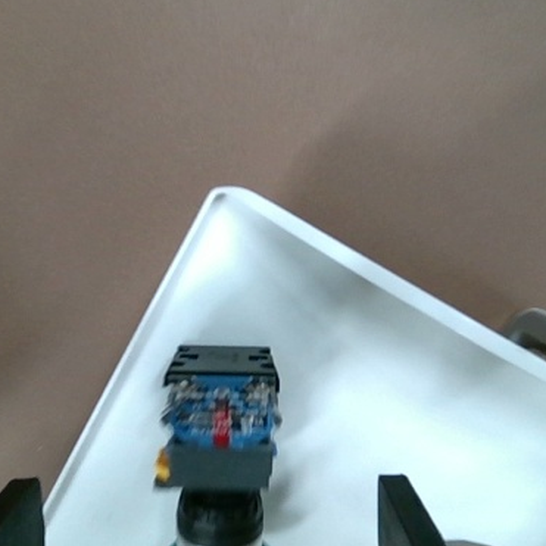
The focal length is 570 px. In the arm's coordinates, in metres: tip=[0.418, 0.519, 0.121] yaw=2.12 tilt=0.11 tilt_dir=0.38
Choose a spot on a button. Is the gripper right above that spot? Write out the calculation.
Button: pixel (218, 474)
Where the gripper would land: (214, 447)
Offset right in the image ≈ 0.001 m
Offset up in the image ≈ -0.010 m
Image right, in the arm's axes = (cos(yaw), sin(yaw)) = (cos(2.12), sin(2.12)) = (-0.522, 0.853)
Image up, in the arm's axes = (-sin(yaw), cos(yaw)) = (-0.853, -0.522)
Move = offset right · image right + offset up · image up = 0.001 · (-0.522, 0.853) + (-0.010) · (-0.853, -0.522) = (0.008, 0.006) m
New position = tip + move = (0.418, 0.519) + (0.008, 0.006) = (0.426, 0.525) m
Length of the move = √(0.008² + 0.006²) = 0.010 m
Lined up (within 0.02 m)? 0.010 < 0.02, so yes
